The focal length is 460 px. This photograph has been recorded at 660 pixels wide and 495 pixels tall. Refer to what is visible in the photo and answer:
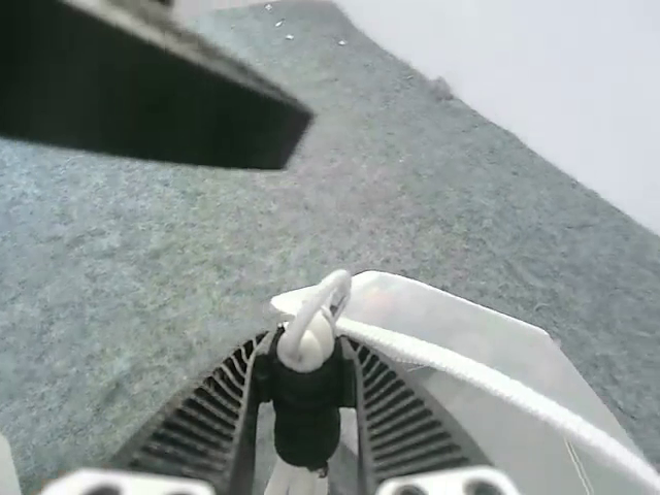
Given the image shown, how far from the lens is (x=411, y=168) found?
446mm

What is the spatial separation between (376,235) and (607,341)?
19.0cm

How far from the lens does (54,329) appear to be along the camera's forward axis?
0.960ft

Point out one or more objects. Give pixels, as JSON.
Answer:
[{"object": "zip", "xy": [464, 371]}]

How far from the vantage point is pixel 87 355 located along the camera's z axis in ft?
0.934

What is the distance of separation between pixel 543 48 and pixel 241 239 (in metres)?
0.373

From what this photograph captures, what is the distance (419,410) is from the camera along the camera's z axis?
9.3cm

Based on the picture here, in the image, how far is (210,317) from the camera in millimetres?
313

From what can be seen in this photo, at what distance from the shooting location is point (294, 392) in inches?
4.50

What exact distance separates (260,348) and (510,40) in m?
0.508

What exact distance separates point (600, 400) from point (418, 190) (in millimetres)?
218

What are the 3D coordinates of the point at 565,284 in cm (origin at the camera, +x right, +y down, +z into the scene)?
(18.3, 2.9, 37.7)

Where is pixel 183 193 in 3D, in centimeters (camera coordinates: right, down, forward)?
(-12.9, -4.5, 38.4)

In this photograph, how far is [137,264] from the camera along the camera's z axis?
1.091 ft

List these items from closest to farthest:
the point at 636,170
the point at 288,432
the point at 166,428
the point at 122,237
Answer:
the point at 166,428 < the point at 288,432 < the point at 122,237 < the point at 636,170

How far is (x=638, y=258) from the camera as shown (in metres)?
0.410

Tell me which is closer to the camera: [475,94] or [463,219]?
[463,219]

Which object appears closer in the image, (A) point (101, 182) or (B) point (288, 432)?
(B) point (288, 432)
